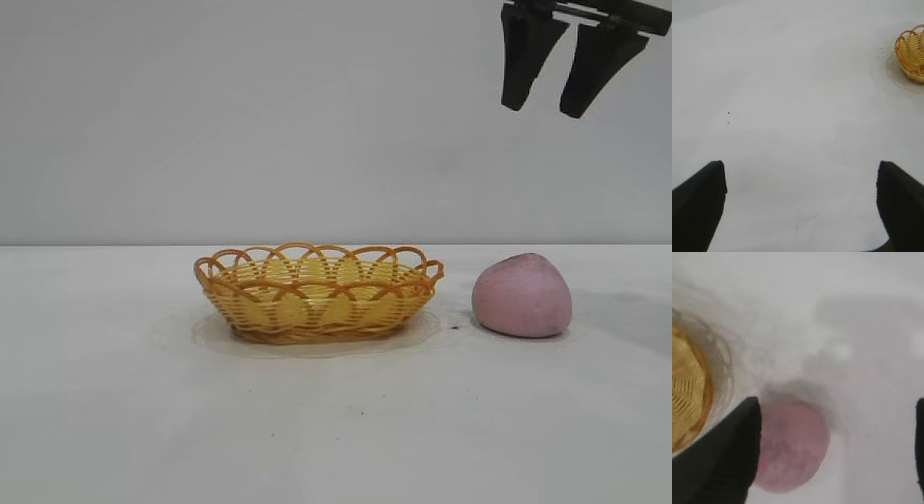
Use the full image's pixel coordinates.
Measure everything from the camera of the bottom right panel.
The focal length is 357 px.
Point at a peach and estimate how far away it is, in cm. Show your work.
Position in the image: (795, 444)
Edge pixels: (789, 491), (797, 400)
Size in the image = √((797 - 789)² + (491 - 400)²) = 91 px
Physical size ≈ 6.3 cm
Depth = focal length × physical size / size in the image = 357 × 6.3 / 91 = 24.7 cm
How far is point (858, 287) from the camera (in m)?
0.273
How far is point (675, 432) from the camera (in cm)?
25.5
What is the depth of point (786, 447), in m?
0.227
